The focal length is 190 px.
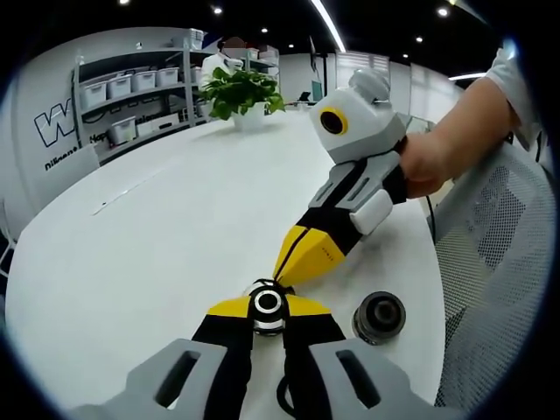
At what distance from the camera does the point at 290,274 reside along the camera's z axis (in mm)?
123

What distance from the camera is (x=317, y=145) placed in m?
0.51

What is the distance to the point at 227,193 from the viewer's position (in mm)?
287

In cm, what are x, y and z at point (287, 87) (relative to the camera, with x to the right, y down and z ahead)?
(37.8, -365.2, 446.3)

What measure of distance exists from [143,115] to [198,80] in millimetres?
924

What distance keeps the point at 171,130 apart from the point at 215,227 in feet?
8.76

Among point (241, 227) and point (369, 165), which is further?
point (241, 227)

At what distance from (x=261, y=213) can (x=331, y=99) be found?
16.1 centimetres

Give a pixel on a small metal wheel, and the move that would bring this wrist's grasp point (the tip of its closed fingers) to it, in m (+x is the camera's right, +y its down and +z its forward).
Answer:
(266, 303), offset (-0.009, 0.005, 0.005)

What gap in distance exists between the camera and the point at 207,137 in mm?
687

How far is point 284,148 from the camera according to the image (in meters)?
0.48

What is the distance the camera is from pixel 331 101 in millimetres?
126

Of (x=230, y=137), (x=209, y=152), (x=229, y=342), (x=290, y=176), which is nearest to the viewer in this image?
(x=229, y=342)

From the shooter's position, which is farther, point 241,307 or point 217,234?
point 217,234

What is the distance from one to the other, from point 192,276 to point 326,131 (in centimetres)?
18.4

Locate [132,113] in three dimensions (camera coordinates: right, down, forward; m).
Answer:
(-1.913, -1.347, 1.668)

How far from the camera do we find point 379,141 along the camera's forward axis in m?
0.12

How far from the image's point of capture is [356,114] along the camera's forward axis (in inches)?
4.64
